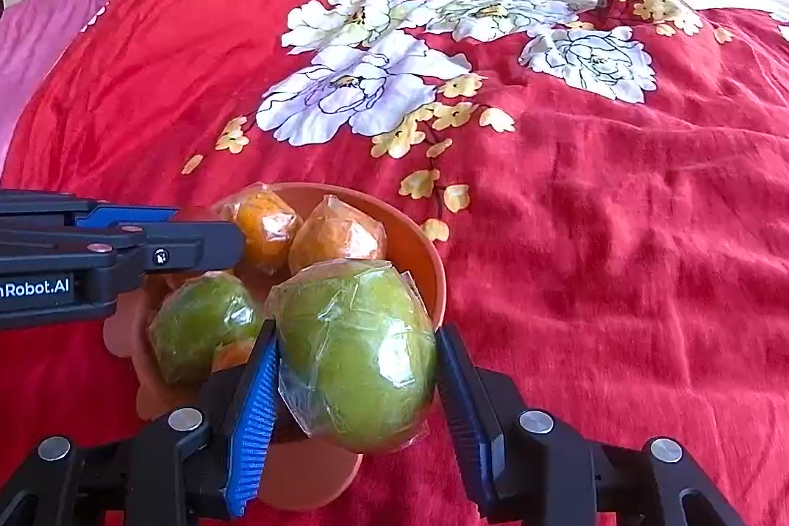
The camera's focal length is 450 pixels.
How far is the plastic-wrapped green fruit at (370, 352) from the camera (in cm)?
10.9
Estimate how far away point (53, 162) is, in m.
0.325
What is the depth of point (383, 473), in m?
0.132
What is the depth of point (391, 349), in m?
0.099
